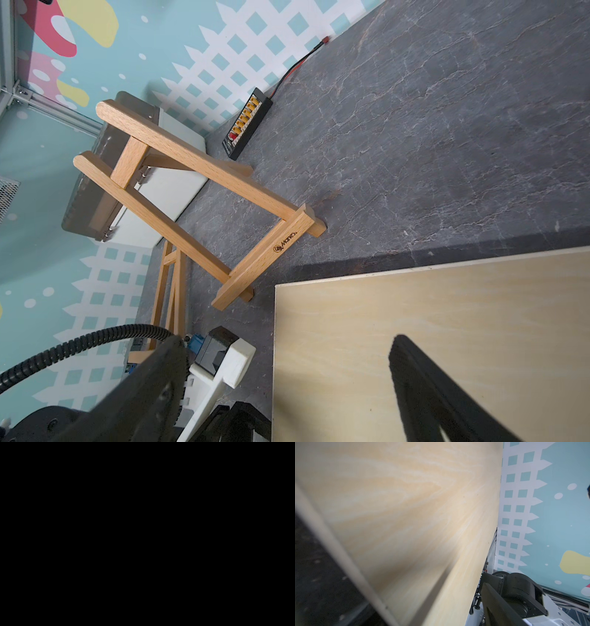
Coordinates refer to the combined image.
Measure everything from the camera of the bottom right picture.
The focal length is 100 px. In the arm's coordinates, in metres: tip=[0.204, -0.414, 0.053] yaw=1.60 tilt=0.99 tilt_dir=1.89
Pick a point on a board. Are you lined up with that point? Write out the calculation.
Board: at (406, 513)
Spot straight below the gripper: (440, 587)
Offset right in the image ≈ -0.031 m
Offset up in the image ≈ 0.067 m
Image right, in the arm's axes = (cos(yaw), sin(yaw)) = (cos(1.60), sin(1.60)) = (-0.029, 1.000)
Image up, in the arm's axes = (-sin(yaw), cos(yaw)) = (-1.000, -0.029)
Move = offset right × image right + offset up × image up = -0.031 × (-0.029, 1.000) + 0.067 × (-1.000, -0.029) = (-0.066, -0.033) m
New position = tip + move = (0.204, -0.414) + (-0.066, -0.033) = (0.138, -0.447) m
Distance to move = √((-0.066)² + (-0.033)²) = 0.074 m
Lined up (within 0.02 m)? 0.074 ≥ 0.02, so no
